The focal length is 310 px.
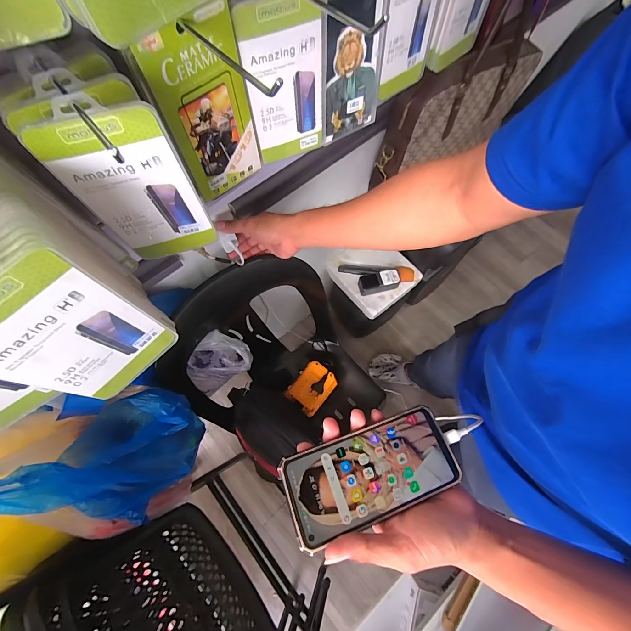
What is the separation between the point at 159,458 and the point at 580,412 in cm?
53.8

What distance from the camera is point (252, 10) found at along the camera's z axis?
270mm

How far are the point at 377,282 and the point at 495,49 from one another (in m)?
0.594

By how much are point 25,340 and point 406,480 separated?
0.324 meters

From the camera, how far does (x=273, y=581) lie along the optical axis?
32.88 inches

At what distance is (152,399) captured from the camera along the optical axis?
0.500 metres

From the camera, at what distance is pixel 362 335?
4.332ft

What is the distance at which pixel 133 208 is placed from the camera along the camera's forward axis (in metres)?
0.288

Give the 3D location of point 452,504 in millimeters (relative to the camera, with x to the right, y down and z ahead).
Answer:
(126, 174, 288)

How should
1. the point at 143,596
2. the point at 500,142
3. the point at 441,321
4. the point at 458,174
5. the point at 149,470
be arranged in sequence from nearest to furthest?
the point at 500,142 → the point at 458,174 → the point at 149,470 → the point at 143,596 → the point at 441,321

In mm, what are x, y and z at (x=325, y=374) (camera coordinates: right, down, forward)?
(25, 152, 808)

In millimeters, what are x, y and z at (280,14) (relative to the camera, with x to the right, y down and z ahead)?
(-31, -270, 281)

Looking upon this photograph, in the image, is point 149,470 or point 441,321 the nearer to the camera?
point 149,470

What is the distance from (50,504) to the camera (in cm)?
36.3

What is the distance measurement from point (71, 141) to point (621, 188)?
13.94 inches

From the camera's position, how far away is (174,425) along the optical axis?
503mm

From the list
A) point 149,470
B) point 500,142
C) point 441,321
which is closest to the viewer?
point 500,142

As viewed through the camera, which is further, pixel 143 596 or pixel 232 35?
pixel 143 596

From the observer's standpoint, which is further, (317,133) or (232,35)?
(317,133)

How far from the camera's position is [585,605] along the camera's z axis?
0.813 feet

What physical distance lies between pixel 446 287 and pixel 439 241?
1106mm

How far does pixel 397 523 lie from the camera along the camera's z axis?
0.905 feet

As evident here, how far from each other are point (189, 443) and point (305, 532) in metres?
0.352
